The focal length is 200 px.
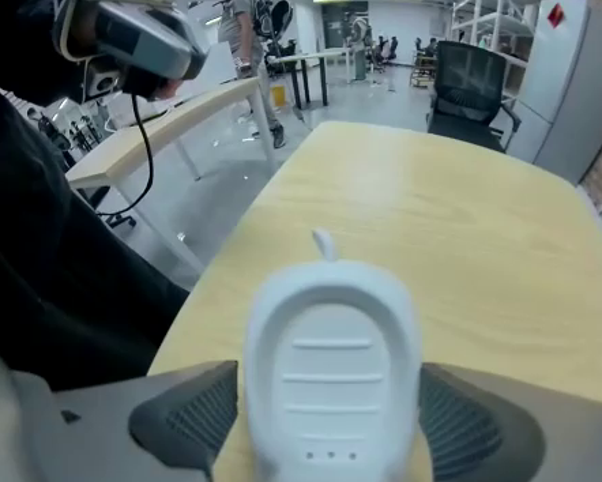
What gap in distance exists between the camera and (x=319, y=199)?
0.763 ft

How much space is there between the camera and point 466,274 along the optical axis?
14.0 centimetres

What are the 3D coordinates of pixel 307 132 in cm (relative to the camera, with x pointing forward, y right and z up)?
(202.6, 4.5, 112.4)

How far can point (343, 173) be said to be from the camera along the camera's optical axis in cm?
26.1

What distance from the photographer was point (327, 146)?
0.32m

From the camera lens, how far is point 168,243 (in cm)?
77.9

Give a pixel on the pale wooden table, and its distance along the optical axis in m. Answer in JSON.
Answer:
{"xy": [462, 225], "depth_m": 0.175}

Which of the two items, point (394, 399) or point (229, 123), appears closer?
point (394, 399)

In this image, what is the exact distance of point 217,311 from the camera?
16.4 cm

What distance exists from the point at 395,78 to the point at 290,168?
560.9 centimetres

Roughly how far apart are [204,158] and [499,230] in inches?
95.62

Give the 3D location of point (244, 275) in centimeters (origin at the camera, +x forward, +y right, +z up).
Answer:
(18.2, -5.1, -3.1)

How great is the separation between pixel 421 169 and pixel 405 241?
0.14 metres

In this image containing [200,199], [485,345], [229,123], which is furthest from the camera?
[229,123]

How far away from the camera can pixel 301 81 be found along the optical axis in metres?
3.11

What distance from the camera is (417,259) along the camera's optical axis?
0.16 m

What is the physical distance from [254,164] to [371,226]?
5.903ft

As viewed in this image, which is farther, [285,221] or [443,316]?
[285,221]
